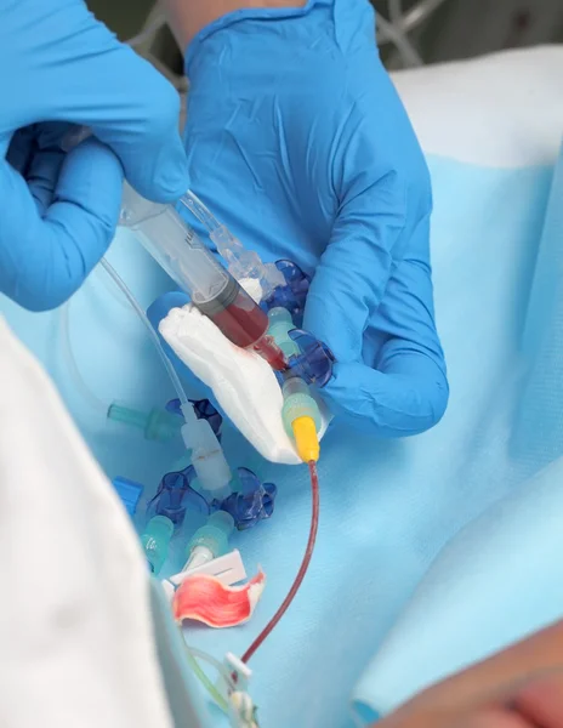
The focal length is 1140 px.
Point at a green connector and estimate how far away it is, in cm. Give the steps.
Location: (148, 421)
Endpoints: (108, 410), (180, 430)
Size in pixels = sqrt((180 - 108)**2 + (430 - 410)**2) = 75 px
Actual size ~ 2.7 cm
Depth = focal length * actual size / size in pixels = 1140 * 2.7 / 75 = 41.0 cm
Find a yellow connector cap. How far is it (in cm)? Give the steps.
Location: (306, 439)
Endpoints: (301, 417), (313, 461)
Size in pixels = sqrt((313 - 301)**2 + (461 - 417)**2) = 46 px
Actual size ~ 1.4 cm
Depth = focal length * actual size / size in pixels = 1140 * 1.4 / 46 = 34.7 cm
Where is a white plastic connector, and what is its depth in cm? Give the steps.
Location: (211, 568)
Endpoints: (163, 585), (243, 563)
Size in pixels = sqrt((243 - 163)**2 + (585 - 563)**2) = 83 px
Actual size ~ 2.7 cm
Depth = focal length * actual size / size in pixels = 1140 * 2.7 / 83 = 37.1 cm
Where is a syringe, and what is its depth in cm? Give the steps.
Location: (200, 276)
Endpoints: (125, 183), (285, 368)
Size in pixels = sqrt((285 - 125)**2 + (368 - 183)**2) = 245 px
Actual size ~ 8.0 cm
Depth = focal length * actual size / size in pixels = 1140 * 8.0 / 245 = 37.2 cm
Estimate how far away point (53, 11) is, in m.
0.32
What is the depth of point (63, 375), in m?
0.44
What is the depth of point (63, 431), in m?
0.24
